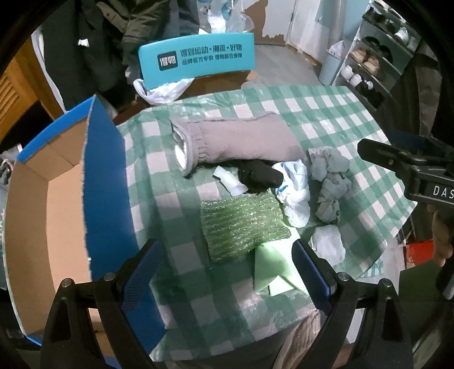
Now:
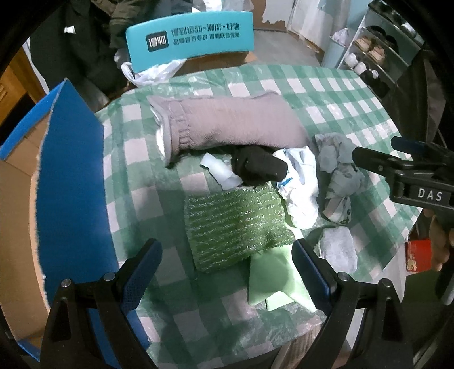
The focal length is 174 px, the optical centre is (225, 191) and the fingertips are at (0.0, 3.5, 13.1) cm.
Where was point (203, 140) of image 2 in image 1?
[217, 155]
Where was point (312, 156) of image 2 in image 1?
[304, 167]
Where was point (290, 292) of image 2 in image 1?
[289, 276]
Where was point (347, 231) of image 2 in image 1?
[336, 228]
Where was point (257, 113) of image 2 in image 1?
[259, 132]
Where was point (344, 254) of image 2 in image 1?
[333, 246]
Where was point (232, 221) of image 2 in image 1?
[240, 220]
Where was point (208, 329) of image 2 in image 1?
[219, 313]
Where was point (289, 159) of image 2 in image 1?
[285, 170]
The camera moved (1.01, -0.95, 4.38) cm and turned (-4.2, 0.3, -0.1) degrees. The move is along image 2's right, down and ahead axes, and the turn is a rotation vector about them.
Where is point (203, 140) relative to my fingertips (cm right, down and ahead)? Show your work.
Same point in image 1: (217, 155)
Lens distortion: small
Corrected for the turn = (217, 155) rotated by (4.2, -0.3, 0.1) degrees = (216, 141)
Parallax in x = 216 - 203 = 13 px
Pixels from centre = 216 - 225 = -9 px
Depth = (focal length * move right - pixels from centre * move ahead) / parallax = (174 * 1.01 - (-9) * 4.38) / 13 = (175.74 - (-39.42)) / 13 = 215.16 / 13 = 16.6 cm
Right of the camera: about -2.2 cm
Down from the camera: about -5.0 cm
Offset = (right, down, depth) - fingertips = (-2.2, -5.0, 16.6) - (0.0, 3.5, 13.1) = (-2.2, -8.5, 3.5) cm
Between the fingers? no
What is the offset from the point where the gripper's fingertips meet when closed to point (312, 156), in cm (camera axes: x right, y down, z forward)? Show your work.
Same point in image 1: (304, 167)
Lens distortion: too large to triangulate
Depth by eye: about 17.4 cm
Right of the camera: about 9.6 cm
Down from the camera: about -3.8 cm
Offset = (right, down, depth) - fingertips = (9.6, -3.8, 17.4) - (0.0, 3.5, 13.1) = (9.6, -7.3, 4.3) cm
Between the fingers? no
